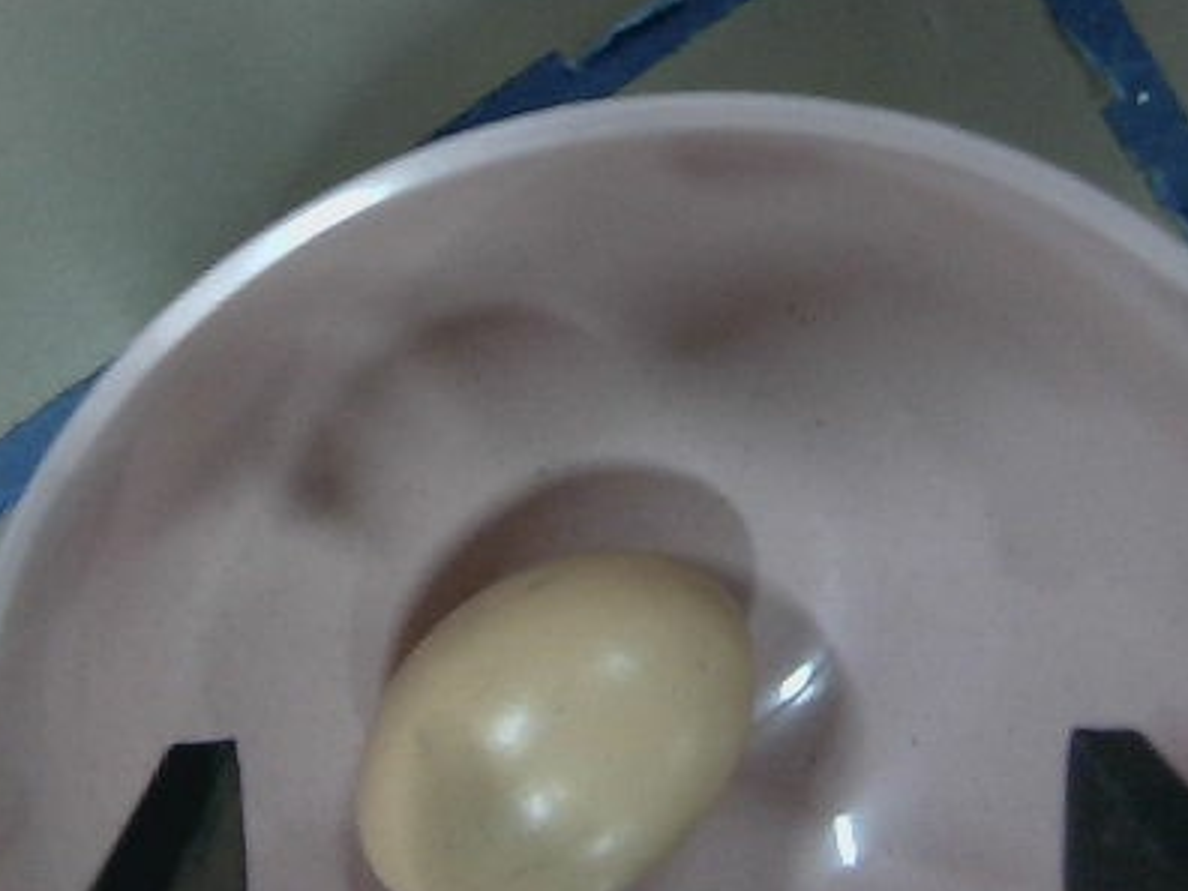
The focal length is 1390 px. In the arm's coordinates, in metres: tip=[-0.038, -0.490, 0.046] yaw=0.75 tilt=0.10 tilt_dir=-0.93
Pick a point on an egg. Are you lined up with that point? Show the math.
Egg: pixel (559, 736)
Spot straight below the gripper: (635, 701)
Offset right in the picture ≈ -0.010 m
Offset up in the picture ≈ -0.004 m
Picture right, in the arm's axes = (cos(yaw), sin(yaw)) = (cos(0.75), sin(0.75)) = (0.732, 0.682)
Picture up, in the arm's axes = (-sin(yaw), cos(yaw)) = (-0.682, 0.732)
Move = offset right × picture right + offset up × picture up = -0.010 × (0.732, 0.682) + (-0.004) × (-0.682, 0.732) = (-0.005, -0.010) m
New position = tip + move = (-0.038, -0.490) + (-0.005, -0.010) = (-0.043, -0.500) m
Length of the move = √((-0.005)² + (-0.010)²) = 0.011 m
Lined up (within 0.02 m)? 0.011 < 0.02, so yes
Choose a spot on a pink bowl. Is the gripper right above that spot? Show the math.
Pink bowl: pixel (1018, 484)
Spot straight below the gripper: (635, 701)
Offset right in the picture ≈ 0.051 m
Offset up in the picture ≈ 0.025 m
Picture right, in the arm's axes = (cos(yaw), sin(yaw)) = (cos(0.75), sin(0.75)) = (0.732, 0.682)
Picture up, in the arm's axes = (-sin(yaw), cos(yaw)) = (-0.682, 0.732)
Move = offset right × picture right + offset up × picture up = 0.051 × (0.732, 0.682) + 0.025 × (-0.682, 0.732) = (0.020, 0.053) m
New position = tip + move = (-0.038, -0.490) + (0.020, 0.053) = (-0.018, -0.437) m
Length of the move = √(0.020² + 0.053²) = 0.057 m
Lined up (within 0.02 m)? 0.057 ≥ 0.02, so no
